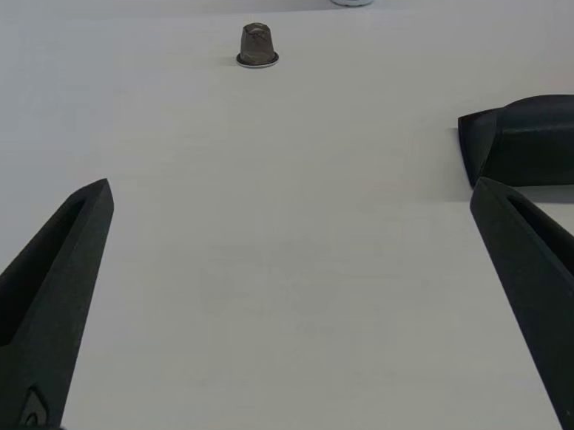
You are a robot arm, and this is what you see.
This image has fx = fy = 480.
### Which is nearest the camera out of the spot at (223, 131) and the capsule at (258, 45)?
The closer one is the spot at (223, 131).

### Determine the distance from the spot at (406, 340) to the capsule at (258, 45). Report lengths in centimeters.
The distance is about 27.3 cm.

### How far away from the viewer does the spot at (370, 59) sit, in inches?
The depth is 15.8 in.

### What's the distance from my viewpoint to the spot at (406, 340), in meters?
0.203 m from the camera.

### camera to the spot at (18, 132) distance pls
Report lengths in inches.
12.9 in from the camera.

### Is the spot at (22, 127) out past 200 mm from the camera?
yes

